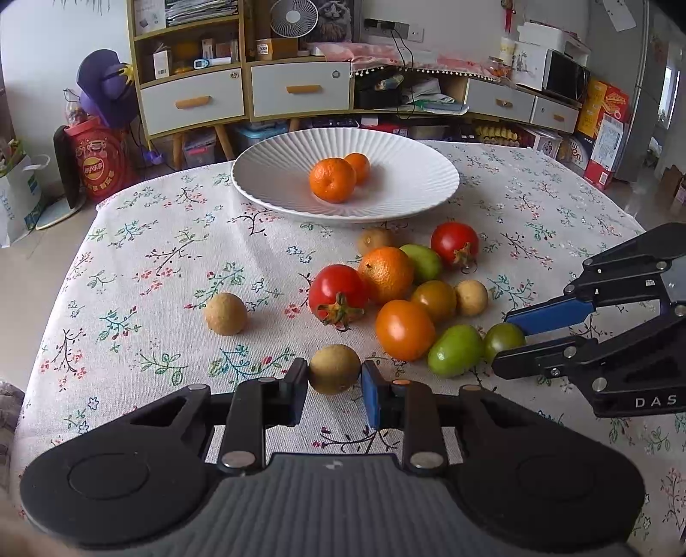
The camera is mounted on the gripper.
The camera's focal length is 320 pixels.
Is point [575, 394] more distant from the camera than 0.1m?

yes

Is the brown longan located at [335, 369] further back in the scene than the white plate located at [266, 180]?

no

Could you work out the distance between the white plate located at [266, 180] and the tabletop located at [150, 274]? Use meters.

0.131m

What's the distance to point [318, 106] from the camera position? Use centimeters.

102.3cm

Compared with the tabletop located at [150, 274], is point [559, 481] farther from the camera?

no

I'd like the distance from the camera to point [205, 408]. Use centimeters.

8.8cm

